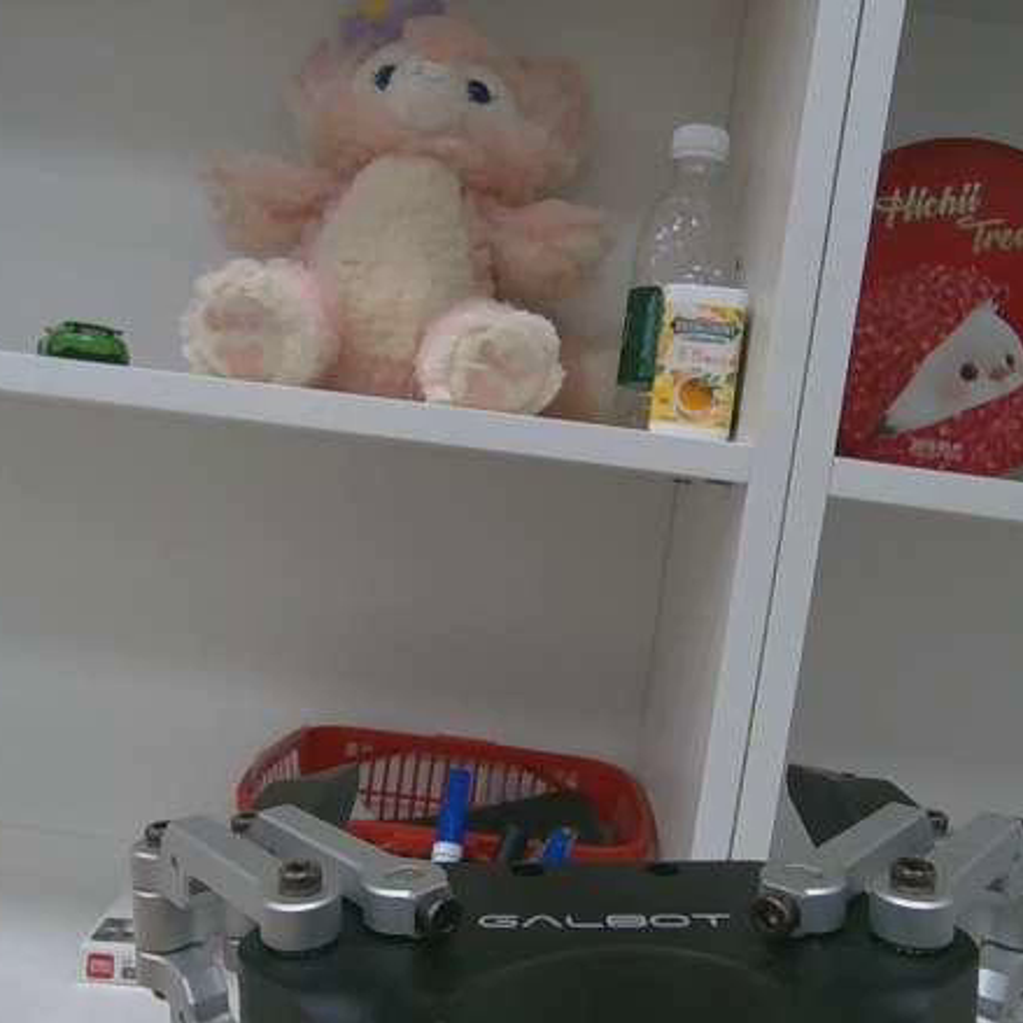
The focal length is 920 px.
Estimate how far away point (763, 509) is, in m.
0.435
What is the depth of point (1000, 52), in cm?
63.3
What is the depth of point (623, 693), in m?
0.693
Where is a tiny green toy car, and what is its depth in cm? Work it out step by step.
Pixel: (82, 343)
Edge pixels: (41, 336), (126, 346)
Size in pixels = sqrt((126 - 41)^2 + (346 - 336)^2) = 86 px
True size: about 4.4 cm
Depth = focal length * true size / size in pixels = 920 * 4.4 / 86 = 47.1 cm
